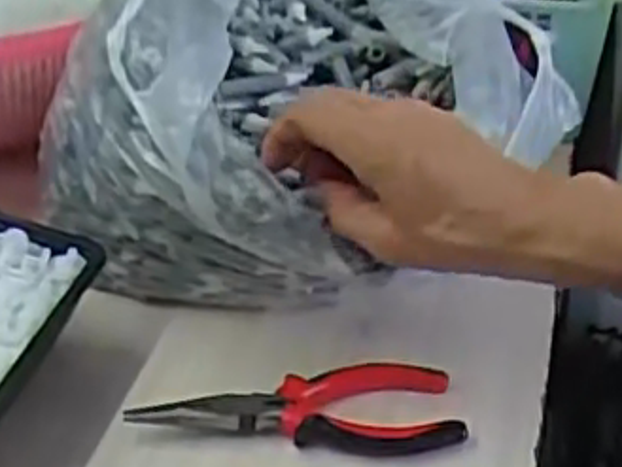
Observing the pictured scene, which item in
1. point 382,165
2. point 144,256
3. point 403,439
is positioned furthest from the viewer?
point 144,256

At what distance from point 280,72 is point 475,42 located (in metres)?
0.108

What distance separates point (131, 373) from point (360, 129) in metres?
0.193

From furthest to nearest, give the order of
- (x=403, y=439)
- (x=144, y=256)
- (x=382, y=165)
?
(x=144, y=256)
(x=403, y=439)
(x=382, y=165)

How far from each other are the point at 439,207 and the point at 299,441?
139mm

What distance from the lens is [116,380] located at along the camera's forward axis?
0.569 metres

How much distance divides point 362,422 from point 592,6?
37.9 cm

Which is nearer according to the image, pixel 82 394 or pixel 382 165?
pixel 382 165

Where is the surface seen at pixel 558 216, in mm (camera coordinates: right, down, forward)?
(106, -7, 468)

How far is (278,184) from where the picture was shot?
0.518 meters

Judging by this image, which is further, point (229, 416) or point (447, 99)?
point (447, 99)

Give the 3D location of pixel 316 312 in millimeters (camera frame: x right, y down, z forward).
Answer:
(3, 45, 612)

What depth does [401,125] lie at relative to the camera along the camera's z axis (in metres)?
0.495

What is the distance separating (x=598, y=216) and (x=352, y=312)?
0.613 ft

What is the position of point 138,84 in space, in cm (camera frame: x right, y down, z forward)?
(-8.4, -7.3, 53.9)

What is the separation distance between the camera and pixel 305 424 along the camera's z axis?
0.524 metres

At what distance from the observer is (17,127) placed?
70.0 cm

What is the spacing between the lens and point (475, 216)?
1.542 ft

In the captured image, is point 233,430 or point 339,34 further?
point 339,34

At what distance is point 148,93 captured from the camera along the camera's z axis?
530 millimetres

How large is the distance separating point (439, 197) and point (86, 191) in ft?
0.720

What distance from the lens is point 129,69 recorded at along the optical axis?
547 mm

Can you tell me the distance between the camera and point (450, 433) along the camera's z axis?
53.0 centimetres
